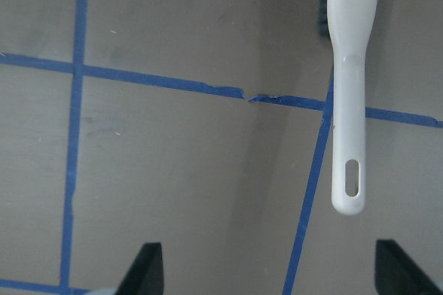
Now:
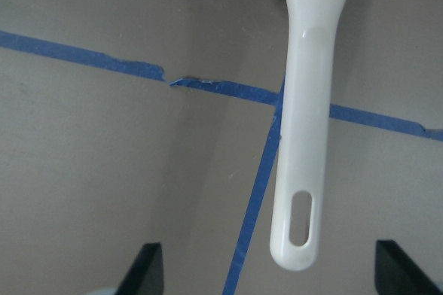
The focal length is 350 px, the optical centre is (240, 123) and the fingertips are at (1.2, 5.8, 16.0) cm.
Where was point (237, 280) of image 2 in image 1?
[301, 249]
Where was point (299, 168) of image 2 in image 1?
[348, 145]
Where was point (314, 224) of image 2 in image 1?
[361, 182]
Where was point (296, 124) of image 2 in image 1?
[344, 117]
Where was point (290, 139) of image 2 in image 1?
[341, 127]
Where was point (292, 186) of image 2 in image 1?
[345, 156]
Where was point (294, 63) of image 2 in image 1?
[339, 78]
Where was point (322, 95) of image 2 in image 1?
[359, 98]
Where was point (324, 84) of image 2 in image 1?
[360, 91]
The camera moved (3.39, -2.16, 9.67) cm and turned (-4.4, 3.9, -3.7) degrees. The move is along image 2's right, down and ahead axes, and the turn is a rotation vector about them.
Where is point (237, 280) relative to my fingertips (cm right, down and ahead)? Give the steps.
In image 1: (301, 249)
Lens distortion: small
With the camera's turn undone = (301, 249) rotated by (4.4, -3.9, 3.7) degrees = (268, 221)
Shift in y = 221 - 280 = -59 px
Pixels from centre = 221 - 123 = 98 px
Depth = (focal length × move down - pixels from centre × move ahead) / shift = (350 × (-2.16) - 98 × 9.67) / (-59) = (-756 - 947.66) / (-59) = -1703.66 / (-59) = 28.9 cm
Right of the camera = (x - centre x) × depth / focal length = (237 - 240) × 28.9 / 350 = -0.2 cm
Down from the camera = (y - centre y) × depth / focal length = (280 - 123) × 28.9 / 350 = 13.0 cm
Offset = (right, down, depth) - fingertips = (-0.2, 13.0, 28.9) - (1.2, 5.8, 16.0) = (-1.4, 7.2, 12.9) cm
Between the fingers? no
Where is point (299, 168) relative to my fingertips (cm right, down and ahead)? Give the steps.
In image 1: (348, 145)
Lens distortion: small
With the camera's turn undone = (348, 145) rotated by (4.4, -3.9, 3.7) degrees = (321, 124)
Shift in y = 124 - 168 = -44 px
Pixels from centre = 124 - 123 = 1 px
Depth = (focal length × move down - pixels from centre × move ahead) / shift = (350 × (-2.16) - 1 × 9.67) / (-44) = (-756 - 9.67) / (-44) = -765.67 / (-44) = 17.4 cm
Right of the camera = (x - centre x) × depth / focal length = (299 - 240) × 17.4 / 350 = 2.9 cm
Down from the camera = (y - centre y) × depth / focal length = (168 - 123) × 17.4 / 350 = 2.2 cm
Offset = (right, down, depth) - fingertips = (2.9, 2.2, 17.4) - (1.2, 5.8, 16.0) = (1.7, -3.6, 1.4) cm
Between the fingers? no
